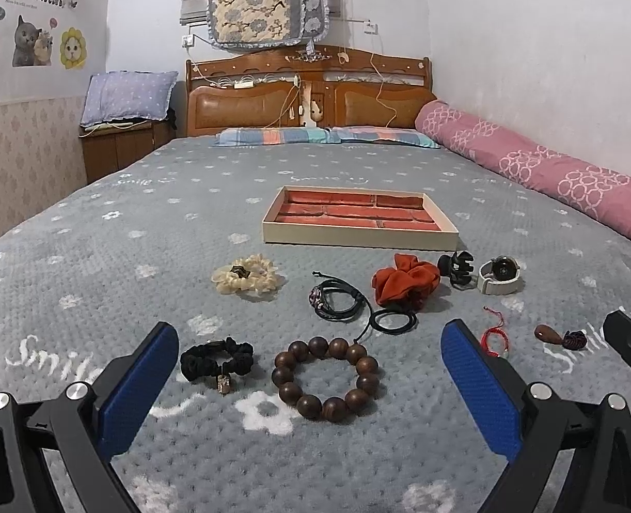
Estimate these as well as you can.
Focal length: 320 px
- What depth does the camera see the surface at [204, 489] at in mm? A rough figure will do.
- approx. 163 millimeters
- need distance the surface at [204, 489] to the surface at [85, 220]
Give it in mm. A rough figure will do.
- approx. 662 millimeters
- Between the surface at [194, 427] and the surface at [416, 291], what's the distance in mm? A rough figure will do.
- approx. 277 millimeters
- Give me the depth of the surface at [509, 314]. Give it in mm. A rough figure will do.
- approx. 347 millimeters
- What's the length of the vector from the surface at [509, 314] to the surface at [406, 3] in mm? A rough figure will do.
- approx. 2492 millimeters
